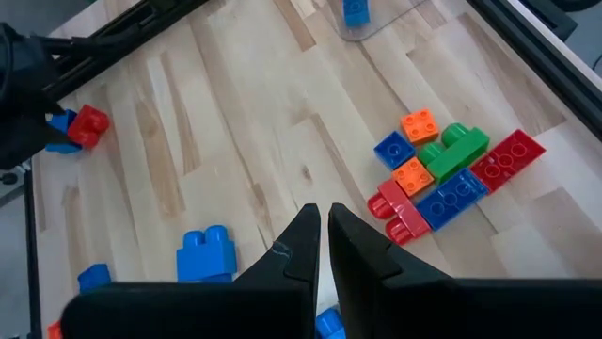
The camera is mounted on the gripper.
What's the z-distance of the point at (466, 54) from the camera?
Depth: 36.0 cm.

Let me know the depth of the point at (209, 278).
That's 35.1 cm.

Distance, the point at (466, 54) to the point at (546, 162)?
It comes to 15.0 cm.

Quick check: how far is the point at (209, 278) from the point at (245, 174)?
13.4 cm

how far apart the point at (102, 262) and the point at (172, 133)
Best guess: 21.2 cm.

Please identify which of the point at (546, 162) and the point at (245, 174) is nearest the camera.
The nearer one is the point at (546, 162).

